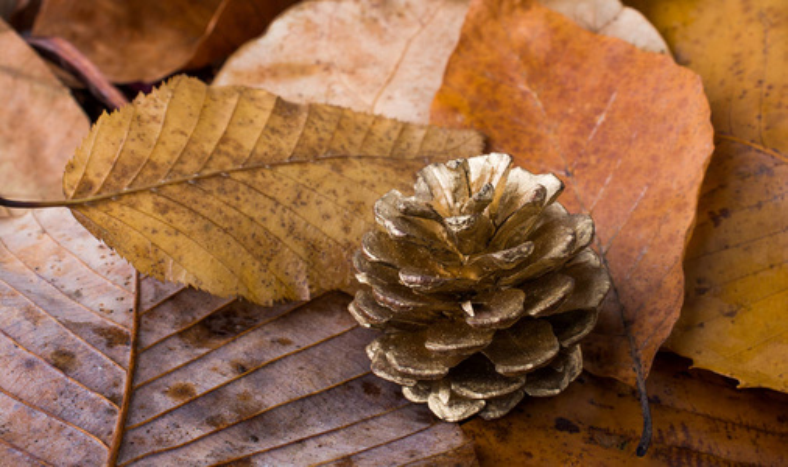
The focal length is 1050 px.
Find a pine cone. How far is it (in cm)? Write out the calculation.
Location: (477, 288)
Edges: (461, 419), (492, 154)
Span in pixels = sqrt((492 - 461)^2 + (419 - 154)^2) = 267 px
Physical span ≈ 4.7 cm
Depth = focal length * physical span / span in pixels = 1050 * 4.7 / 267 = 18.5 cm
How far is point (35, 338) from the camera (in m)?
0.193
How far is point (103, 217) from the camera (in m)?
0.199
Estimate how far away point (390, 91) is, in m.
0.240
